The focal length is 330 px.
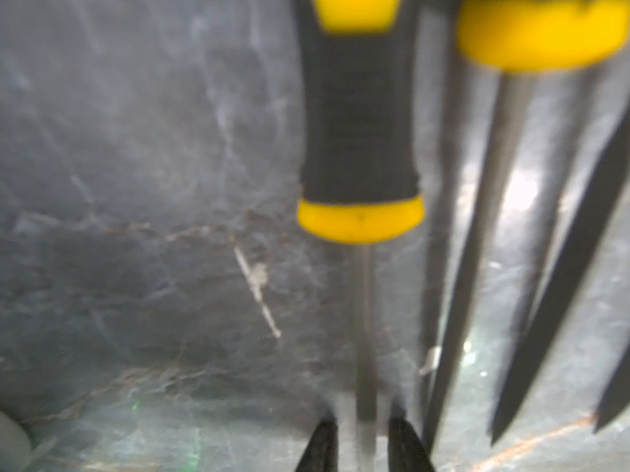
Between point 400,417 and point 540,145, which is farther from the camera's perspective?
point 400,417

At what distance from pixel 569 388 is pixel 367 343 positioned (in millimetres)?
59

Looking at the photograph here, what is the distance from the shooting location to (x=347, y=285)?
0.064m

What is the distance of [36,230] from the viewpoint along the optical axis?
62 mm

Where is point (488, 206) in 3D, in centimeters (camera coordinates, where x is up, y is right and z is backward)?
(0.4, 2.8, -4.9)

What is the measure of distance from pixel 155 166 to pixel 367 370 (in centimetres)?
5.8

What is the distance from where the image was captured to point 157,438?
0.324 feet

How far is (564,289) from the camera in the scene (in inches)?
2.26

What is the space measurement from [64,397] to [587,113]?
123mm

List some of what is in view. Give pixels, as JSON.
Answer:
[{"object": "file", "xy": [361, 157]}]

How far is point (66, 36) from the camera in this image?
46 mm

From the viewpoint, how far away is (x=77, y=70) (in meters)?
0.048

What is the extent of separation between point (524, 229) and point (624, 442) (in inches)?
3.90

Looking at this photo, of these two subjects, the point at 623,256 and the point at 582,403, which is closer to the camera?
the point at 623,256

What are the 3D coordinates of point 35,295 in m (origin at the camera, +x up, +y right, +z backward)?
(-0.011, -0.052, -0.070)

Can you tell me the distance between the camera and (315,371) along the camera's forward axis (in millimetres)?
79

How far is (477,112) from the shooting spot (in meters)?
0.044

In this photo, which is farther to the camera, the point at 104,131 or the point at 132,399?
the point at 132,399
